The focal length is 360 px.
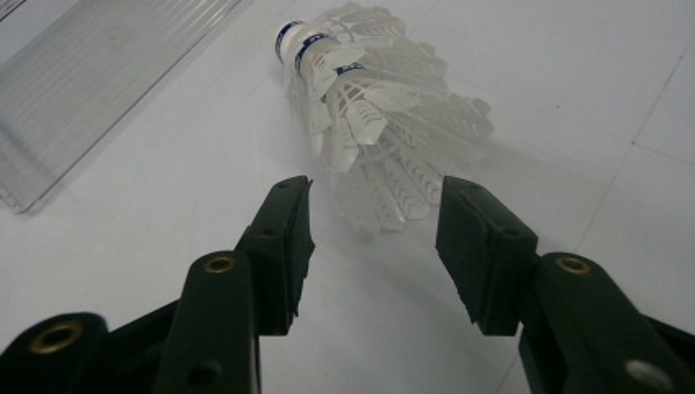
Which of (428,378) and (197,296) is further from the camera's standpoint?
(428,378)

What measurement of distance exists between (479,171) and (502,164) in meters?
0.010

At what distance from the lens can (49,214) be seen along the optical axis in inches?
7.94

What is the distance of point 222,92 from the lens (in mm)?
214

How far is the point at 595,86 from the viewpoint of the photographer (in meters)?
0.162

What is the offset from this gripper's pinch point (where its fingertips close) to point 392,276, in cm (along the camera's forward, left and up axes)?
(3.2, -1.0, -2.3)

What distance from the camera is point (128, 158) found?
0.679 feet

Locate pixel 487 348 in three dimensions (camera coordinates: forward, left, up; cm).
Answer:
(12.6, -5.0, -5.4)

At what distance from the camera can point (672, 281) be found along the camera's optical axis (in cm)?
12.2

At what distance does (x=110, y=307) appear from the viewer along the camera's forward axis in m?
0.166

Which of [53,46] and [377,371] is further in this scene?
[53,46]

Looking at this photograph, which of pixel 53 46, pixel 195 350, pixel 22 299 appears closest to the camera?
pixel 195 350

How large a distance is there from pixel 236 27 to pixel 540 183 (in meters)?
0.210

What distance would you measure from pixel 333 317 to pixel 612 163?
0.130 meters

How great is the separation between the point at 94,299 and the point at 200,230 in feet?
0.198

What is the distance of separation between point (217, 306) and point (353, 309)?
0.088 metres

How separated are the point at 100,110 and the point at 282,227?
22.0 centimetres

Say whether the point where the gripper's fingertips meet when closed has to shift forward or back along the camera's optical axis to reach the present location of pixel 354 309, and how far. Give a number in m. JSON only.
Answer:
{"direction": "forward", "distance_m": 0.029}

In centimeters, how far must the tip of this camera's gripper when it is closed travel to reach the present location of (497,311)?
4.6

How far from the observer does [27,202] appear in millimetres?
208

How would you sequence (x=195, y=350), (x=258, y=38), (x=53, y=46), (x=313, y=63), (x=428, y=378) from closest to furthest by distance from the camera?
(x=195, y=350) → (x=428, y=378) → (x=313, y=63) → (x=258, y=38) → (x=53, y=46)

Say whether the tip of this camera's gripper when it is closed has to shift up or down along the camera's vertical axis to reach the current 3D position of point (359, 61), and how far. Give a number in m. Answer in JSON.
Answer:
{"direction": "up", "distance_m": 0.061}

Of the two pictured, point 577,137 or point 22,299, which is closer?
point 577,137

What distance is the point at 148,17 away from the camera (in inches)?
10.41

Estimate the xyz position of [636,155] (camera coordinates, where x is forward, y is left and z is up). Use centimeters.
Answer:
(14.4, -11.8, 1.8)

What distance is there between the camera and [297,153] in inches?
7.14

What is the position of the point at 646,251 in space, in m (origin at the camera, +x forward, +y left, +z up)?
(0.128, -0.109, -0.019)
